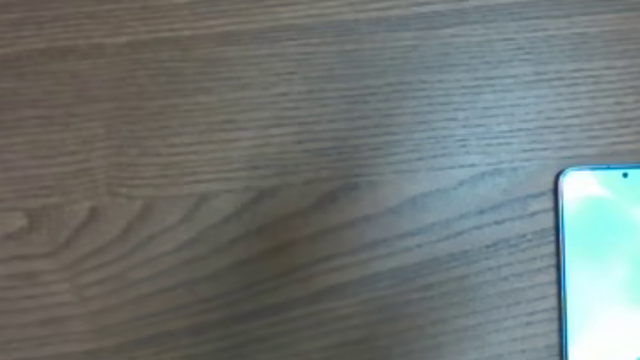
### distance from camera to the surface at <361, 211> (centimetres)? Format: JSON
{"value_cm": 32.9}

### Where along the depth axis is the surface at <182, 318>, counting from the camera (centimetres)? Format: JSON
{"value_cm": 33.9}

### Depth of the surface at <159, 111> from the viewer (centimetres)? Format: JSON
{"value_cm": 34.7}

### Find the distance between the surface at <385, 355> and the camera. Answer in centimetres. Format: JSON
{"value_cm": 32.3}

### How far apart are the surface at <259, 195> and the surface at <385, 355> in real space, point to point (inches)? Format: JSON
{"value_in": 4.6}

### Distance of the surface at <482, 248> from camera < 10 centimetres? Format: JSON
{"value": false}

